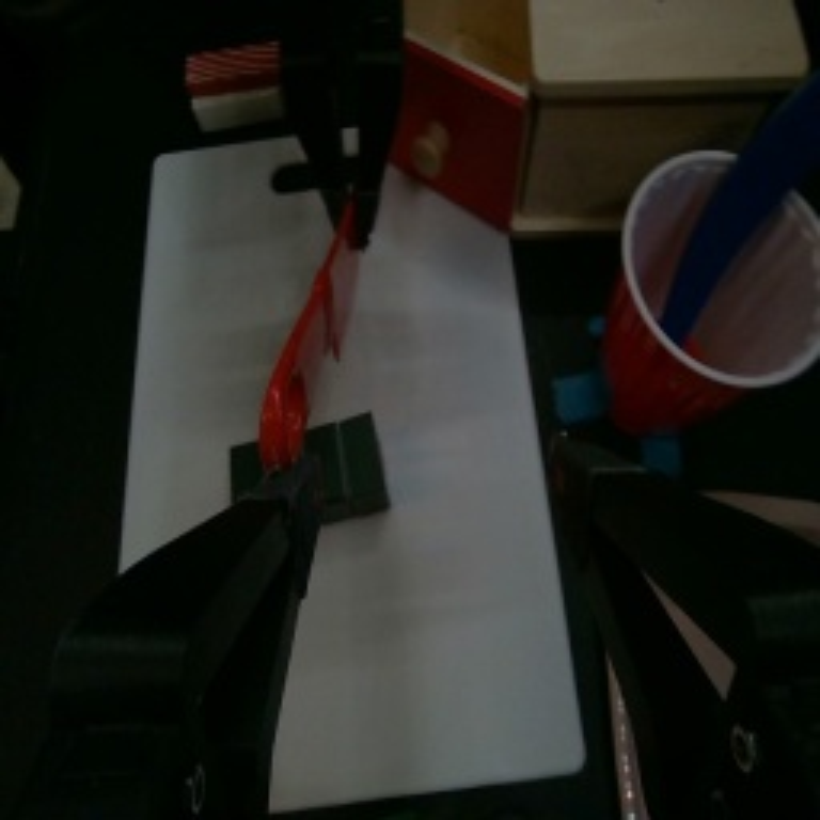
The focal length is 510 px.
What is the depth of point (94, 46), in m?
0.44
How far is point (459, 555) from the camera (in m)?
0.30
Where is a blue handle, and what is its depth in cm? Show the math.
Position in the image: (786, 145)
Edge pixels: (720, 187), (763, 219)
Size in the image = √((763 − 720)² + (219 − 187)²) = 54 px
Real size ≈ 2.5 cm
Depth = focal length × real size ÷ size in the image = 510 × 2.5 ÷ 54 = 23.6 cm
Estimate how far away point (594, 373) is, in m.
0.33
